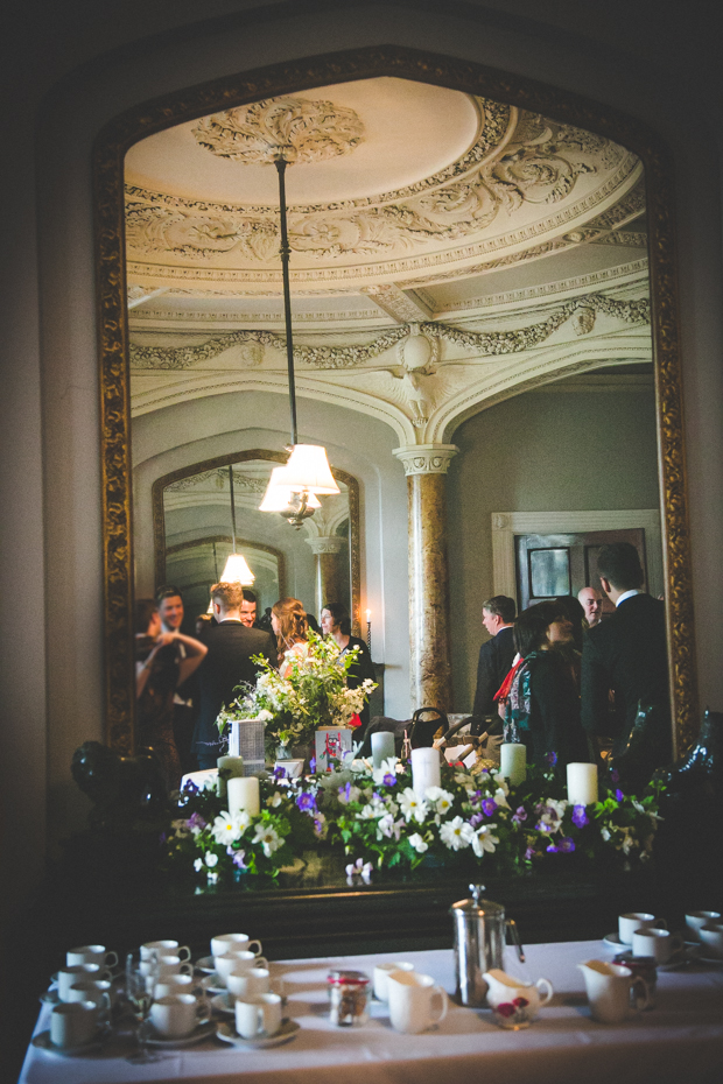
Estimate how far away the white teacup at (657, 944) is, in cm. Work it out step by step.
Edge pixels: (631, 945), (683, 945)
Actual span: about 11.9 cm
Span in the image = 683 - 631 = 52 px
Focal length: about 890 px
Depth = focal length * actual span / span in the image = 890 * 11.9 / 52 = 203.7 cm
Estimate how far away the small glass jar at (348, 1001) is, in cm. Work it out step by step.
Edge pixels: (348, 970), (348, 1025)
Actual span: about 11.4 cm
Span in the image = 1025 - 970 = 55 px
Depth = focal length * actual span / span in the image = 890 * 11.4 / 55 = 184.5 cm
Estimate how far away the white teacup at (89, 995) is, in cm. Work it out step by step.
Edge pixels: (67, 998), (110, 998)
Actual span: about 9.0 cm
Span in the image = 110 - 67 = 43 px
Depth = focal length * actual span / span in the image = 890 * 9.0 / 43 = 186.3 cm
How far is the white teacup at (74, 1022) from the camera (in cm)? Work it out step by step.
Edge pixels: (50, 1024), (97, 1024)
Actual span: about 9.2 cm
Span in the image = 97 - 50 = 47 px
Depth = focal length * actual span / span in the image = 890 * 9.2 / 47 = 174.2 cm
